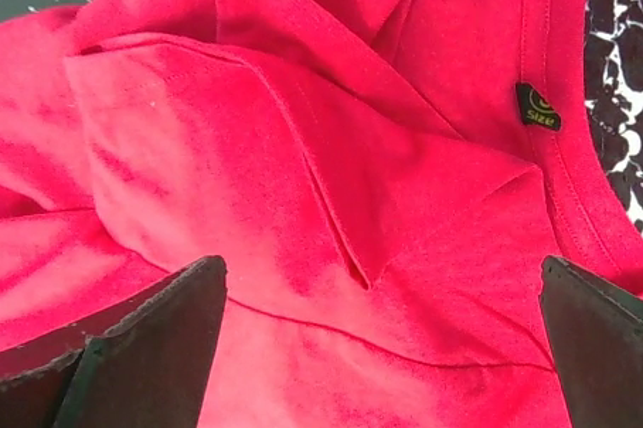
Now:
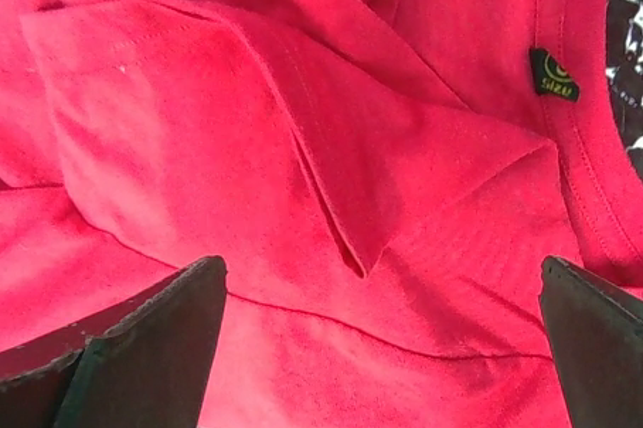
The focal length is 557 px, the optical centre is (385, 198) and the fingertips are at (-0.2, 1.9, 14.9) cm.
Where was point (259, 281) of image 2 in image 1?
[272, 295]
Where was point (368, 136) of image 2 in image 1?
[372, 163]
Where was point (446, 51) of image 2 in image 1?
[441, 87]
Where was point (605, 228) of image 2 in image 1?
[588, 245]
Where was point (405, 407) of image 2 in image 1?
[407, 414]
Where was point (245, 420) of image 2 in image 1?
[257, 426]
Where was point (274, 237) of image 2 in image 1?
[286, 254]
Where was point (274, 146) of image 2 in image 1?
[287, 172]
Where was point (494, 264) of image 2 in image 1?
[488, 279]
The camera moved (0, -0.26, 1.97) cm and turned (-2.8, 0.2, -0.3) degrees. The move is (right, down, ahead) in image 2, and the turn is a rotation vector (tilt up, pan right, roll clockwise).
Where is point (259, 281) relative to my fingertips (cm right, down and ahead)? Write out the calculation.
Same point in image 1: (272, 295)
Lens distortion: small
With the camera's turn undone = (272, 295) rotated by (2.8, -0.2, 0.3) degrees = (270, 267)
Parallax in y = 267 − 281 = -14 px
Pixels from centre = 267 − 198 = 69 px
Depth = (focal length × move down − pixels from centre × move ahead) / parallax = (557 × (-0.26) − 69 × 1.97) / (-14) = (-144.82 − 135.93) / (-14) = -280.75 / (-14) = 20.1 cm
Right of the camera = (x − centre x) × depth / focal length = (259 − 385) × 20.1 / 557 = -4.5 cm
Down from the camera = (y − centre y) × depth / focal length = (281 − 198) × 20.1 / 557 = 3.0 cm
Offset = (right, down, depth) − fingertips = (-4.5, 3.0, 20.1) − (-0.2, 1.9, 14.9) = (-4.3, 1.1, 5.2) cm
Between the fingers? no
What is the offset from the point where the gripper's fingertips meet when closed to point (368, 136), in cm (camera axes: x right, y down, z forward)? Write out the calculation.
Same point in image 1: (372, 163)
Lens distortion: small
With the camera's turn undone = (372, 163) rotated by (2.8, -0.2, 0.3) degrees = (370, 135)
Parallax in x = 370 − 368 = 2 px, too small to triangulate
Depth by eye ≈ 17.7 cm
Right of the camera = (x − centre x) × depth / focal length = (368 − 385) × 17.7 / 557 = -0.5 cm
Down from the camera = (y − centre y) × depth / focal length = (136 − 198) × 17.7 / 557 = -2.0 cm
Offset = (right, down, depth) − fingertips = (-0.5, -2.0, 17.7) − (-0.2, 1.9, 14.9) = (-0.3, -3.9, 2.8) cm
Between the fingers? no
